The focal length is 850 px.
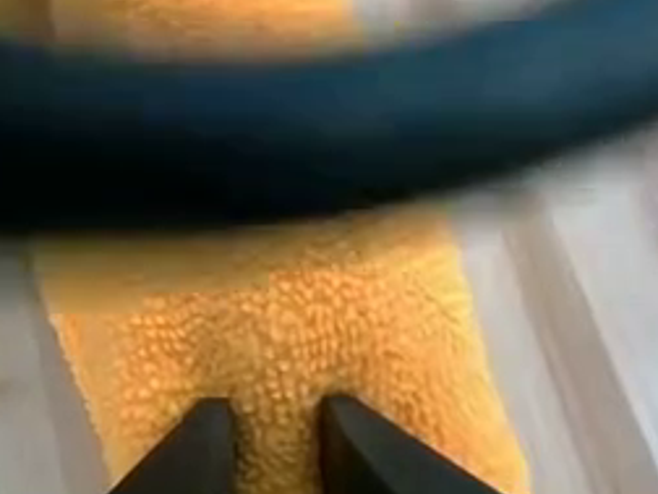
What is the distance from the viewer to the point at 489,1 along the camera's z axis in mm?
160

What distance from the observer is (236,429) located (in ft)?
0.333

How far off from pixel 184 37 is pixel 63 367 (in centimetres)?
5.0

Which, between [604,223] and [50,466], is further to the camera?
[604,223]

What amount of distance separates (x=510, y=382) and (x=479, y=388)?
22mm

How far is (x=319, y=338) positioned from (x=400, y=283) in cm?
1.4

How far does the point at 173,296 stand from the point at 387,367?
28 millimetres

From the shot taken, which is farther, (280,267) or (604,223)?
(604,223)

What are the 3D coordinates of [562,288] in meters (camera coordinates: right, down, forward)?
(0.036, 0.007, 0.142)

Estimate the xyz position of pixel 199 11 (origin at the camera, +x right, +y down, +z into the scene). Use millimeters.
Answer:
(-18, -32, 116)

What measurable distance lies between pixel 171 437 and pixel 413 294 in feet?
0.128

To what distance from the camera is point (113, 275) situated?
107 mm

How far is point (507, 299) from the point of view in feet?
0.457

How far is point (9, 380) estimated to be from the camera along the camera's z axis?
116 mm

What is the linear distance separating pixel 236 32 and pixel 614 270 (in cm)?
7.3

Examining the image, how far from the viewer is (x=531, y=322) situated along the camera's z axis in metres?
0.139

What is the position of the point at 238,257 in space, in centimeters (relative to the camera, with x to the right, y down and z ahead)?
(-1.2, 0.1, 10.9)

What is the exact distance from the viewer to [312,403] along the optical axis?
4.13 inches

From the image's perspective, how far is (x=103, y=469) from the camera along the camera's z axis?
115 mm

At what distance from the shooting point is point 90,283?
10.8 centimetres
